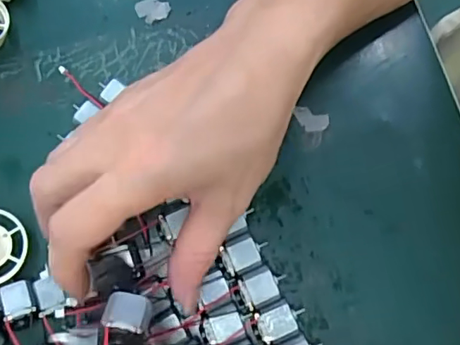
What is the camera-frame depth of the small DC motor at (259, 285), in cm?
29.5
